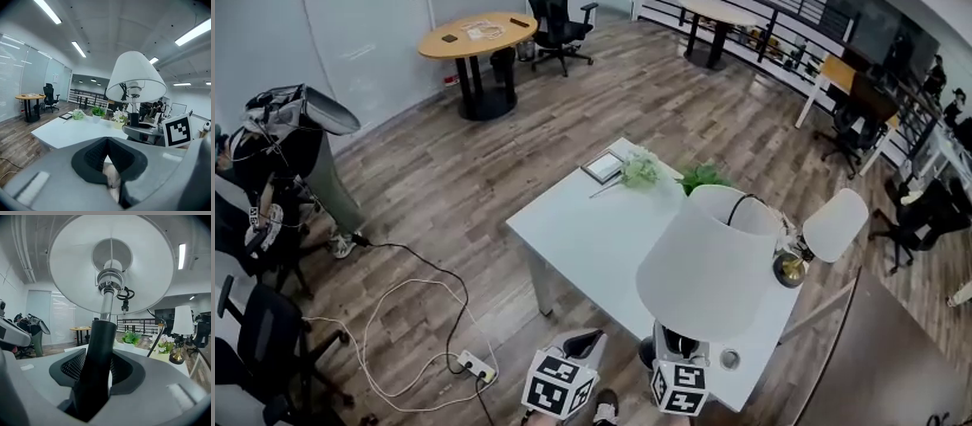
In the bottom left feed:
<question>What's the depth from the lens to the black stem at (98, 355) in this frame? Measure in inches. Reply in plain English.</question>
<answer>The camera is separated from the black stem at (98, 355) by 2.9 inches.</answer>
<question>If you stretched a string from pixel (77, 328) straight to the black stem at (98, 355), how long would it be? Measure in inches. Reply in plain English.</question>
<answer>The straight-line distance between pixel (77, 328) and the black stem at (98, 355) is 96.9 inches.</answer>
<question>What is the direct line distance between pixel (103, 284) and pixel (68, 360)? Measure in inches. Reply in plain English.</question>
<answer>Taking depth into account, pixel (103, 284) and pixel (68, 360) are 5.2 inches apart.</answer>
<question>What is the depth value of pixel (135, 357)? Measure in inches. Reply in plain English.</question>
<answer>The scene depth at pixel (135, 357) is 2.7 inches.</answer>
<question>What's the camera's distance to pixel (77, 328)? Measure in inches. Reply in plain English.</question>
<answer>The range from the camera to pixel (77, 328) is 89.5 inches.</answer>
